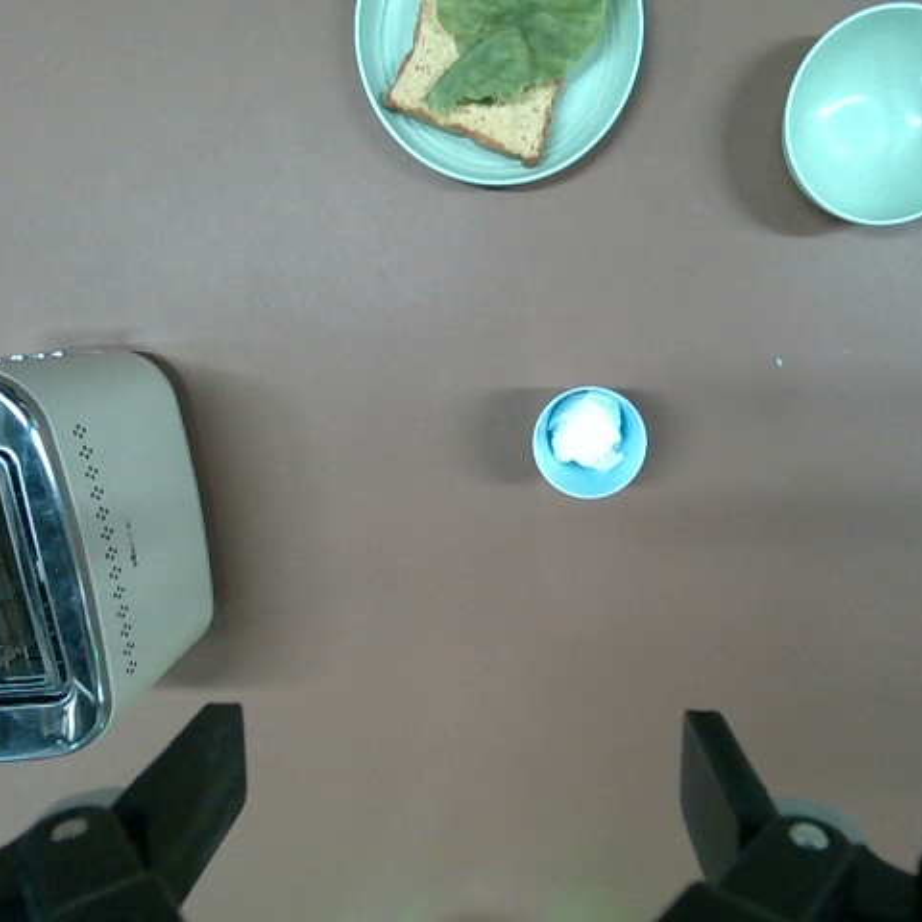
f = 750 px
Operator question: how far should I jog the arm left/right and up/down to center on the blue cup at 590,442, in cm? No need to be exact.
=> 7 centimetres to the right, 5 centimetres up
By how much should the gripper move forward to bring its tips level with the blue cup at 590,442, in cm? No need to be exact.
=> approx. 39 centimetres
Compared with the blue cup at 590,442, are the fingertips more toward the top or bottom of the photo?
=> bottom
